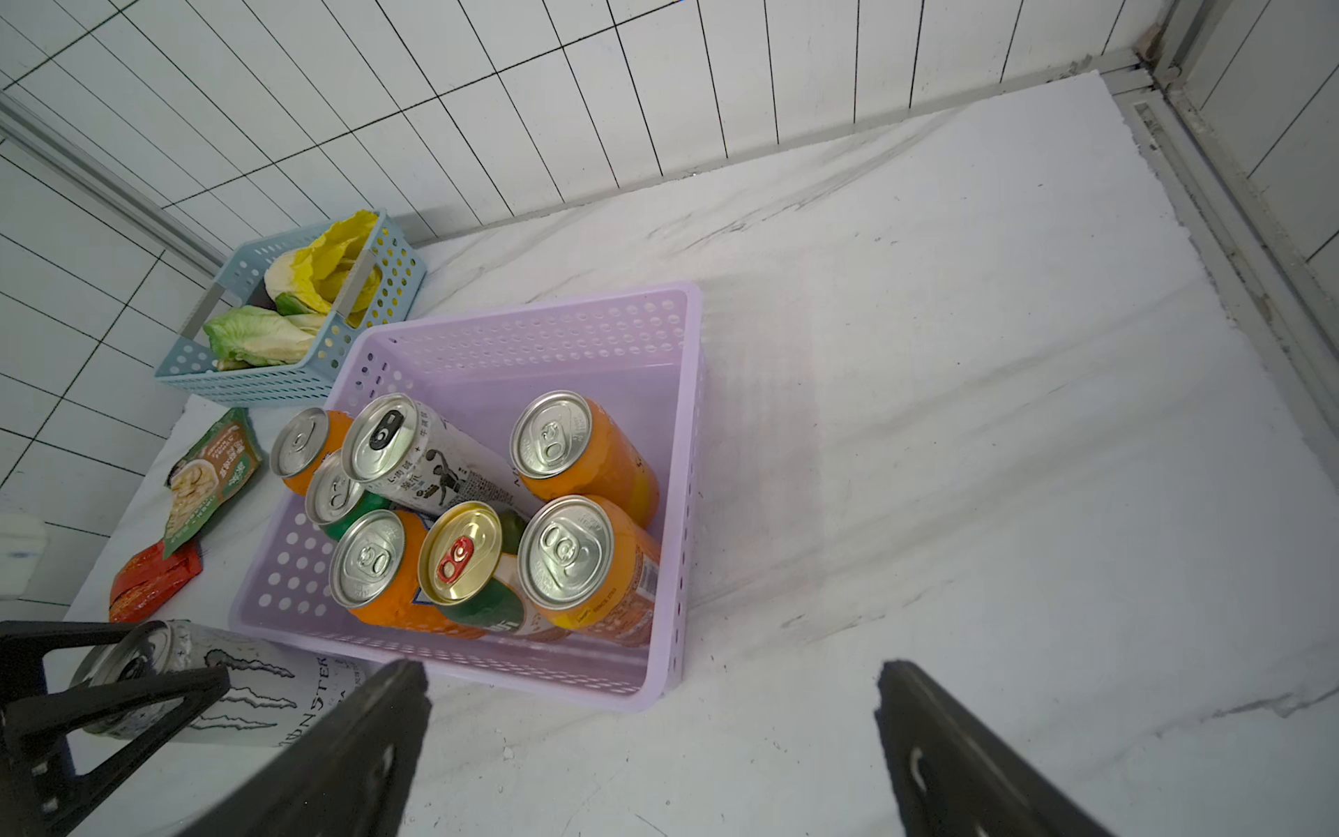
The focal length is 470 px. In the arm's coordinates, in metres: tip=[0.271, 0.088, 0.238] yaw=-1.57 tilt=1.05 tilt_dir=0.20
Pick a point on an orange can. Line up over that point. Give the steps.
Orange can: pixel (588, 556)
Spot straight below the gripper: (773, 717)
Offset right in the picture: about -0.071 m
Offset up in the picture: about 0.062 m
Picture right, in the arm's axes = (cos(yaw), sin(yaw)) = (cos(-1.57), sin(-1.57)) = (0.001, -1.000)
Picture up, in the arm's axes = (-sin(yaw), cos(yaw)) = (1.000, 0.001)
Move = offset right * picture right + offset up * picture up = -0.071 * (0.001, -1.000) + 0.062 * (1.000, 0.001) = (0.062, 0.071) m
Goal = tip + move = (0.271, 0.088) + (0.062, 0.071) = (0.333, 0.159) m
Length of the move = sqrt(0.062^2 + 0.071^2) = 0.094 m
Lined up before moving (within 0.02 m)? 0.094 >= 0.02, so no
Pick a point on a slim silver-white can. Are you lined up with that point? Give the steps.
Slim silver-white can: pixel (290, 684)
Spot straight below the gripper: (773, 717)
Offset right in the picture: about -0.316 m
Offset up in the picture: about 0.015 m
Picture right, in the arm's axes = (cos(yaw), sin(yaw)) = (cos(-1.57), sin(-1.57)) = (0.001, -1.000)
Picture up, in the arm's axes = (-sin(yaw), cos(yaw)) = (1.000, 0.001)
Move = offset right * picture right + offset up * picture up = -0.316 * (0.001, -1.000) + 0.015 * (1.000, 0.001) = (0.015, 0.316) m
Goal = tip + move = (0.271, 0.088) + (0.015, 0.316) = (0.286, 0.404) m
Length of the move = sqrt(0.015^2 + 0.316^2) = 0.316 m
Lined up (within 0.02 m)? 0.316 >= 0.02, so no
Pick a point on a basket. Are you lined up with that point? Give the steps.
Basket: pixel (616, 347)
Spot straight below the gripper: (773, 717)
Offset right in the picture: about -0.099 m
Offset up in the picture: about 0.257 m
Picture right, in the arm's axes = (cos(yaw), sin(yaw)) = (cos(-1.57), sin(-1.57)) = (0.001, -1.000)
Picture up, in the arm's axes = (-sin(yaw), cos(yaw)) = (1.000, 0.001)
Move = offset right * picture right + offset up * picture up = -0.099 * (0.001, -1.000) + 0.257 * (1.000, 0.001) = (0.257, 0.099) m
Goal = tip + move = (0.271, 0.088) + (0.257, 0.099) = (0.528, 0.187) m
Length of the move = sqrt(0.257^2 + 0.099^2) = 0.275 m
Lined up (within 0.02 m)? 0.275 >= 0.02, so no
